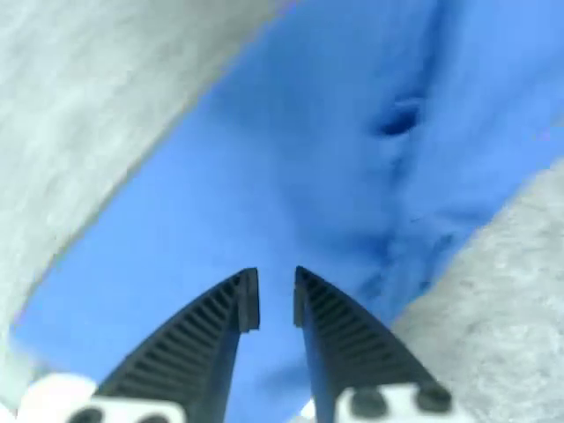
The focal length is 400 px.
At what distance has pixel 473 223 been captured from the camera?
0.639 feet

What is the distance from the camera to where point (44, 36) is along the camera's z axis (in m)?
0.174

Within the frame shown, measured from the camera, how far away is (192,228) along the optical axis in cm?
20.0

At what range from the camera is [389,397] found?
75 mm

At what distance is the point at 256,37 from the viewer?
17.2 centimetres

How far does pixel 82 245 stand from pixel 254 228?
0.089 metres

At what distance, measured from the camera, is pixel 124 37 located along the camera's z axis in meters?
0.173

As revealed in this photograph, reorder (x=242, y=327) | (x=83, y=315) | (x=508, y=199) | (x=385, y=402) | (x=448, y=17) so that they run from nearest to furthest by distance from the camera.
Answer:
(x=385, y=402), (x=242, y=327), (x=448, y=17), (x=508, y=199), (x=83, y=315)

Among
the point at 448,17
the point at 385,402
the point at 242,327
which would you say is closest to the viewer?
the point at 385,402

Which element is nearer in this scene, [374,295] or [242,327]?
[242,327]

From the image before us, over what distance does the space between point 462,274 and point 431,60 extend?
0.348 feet

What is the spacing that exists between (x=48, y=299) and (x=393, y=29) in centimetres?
21.7

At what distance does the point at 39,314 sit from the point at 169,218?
0.312 feet

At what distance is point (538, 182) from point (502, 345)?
9.1 cm

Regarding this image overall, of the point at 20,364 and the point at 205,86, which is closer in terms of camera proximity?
the point at 205,86

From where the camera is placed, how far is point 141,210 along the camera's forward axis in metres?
0.198

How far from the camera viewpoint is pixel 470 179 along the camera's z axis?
0.618 ft

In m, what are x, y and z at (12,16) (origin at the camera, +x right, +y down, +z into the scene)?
(-0.117, -0.086, 0.172)

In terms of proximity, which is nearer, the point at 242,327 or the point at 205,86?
the point at 242,327

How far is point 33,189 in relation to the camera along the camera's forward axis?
196 millimetres

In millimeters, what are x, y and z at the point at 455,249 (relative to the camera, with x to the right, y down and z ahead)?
(87, 19, 200)

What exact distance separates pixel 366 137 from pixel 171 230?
106mm

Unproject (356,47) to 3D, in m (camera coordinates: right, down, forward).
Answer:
(0.032, -0.071, 0.171)
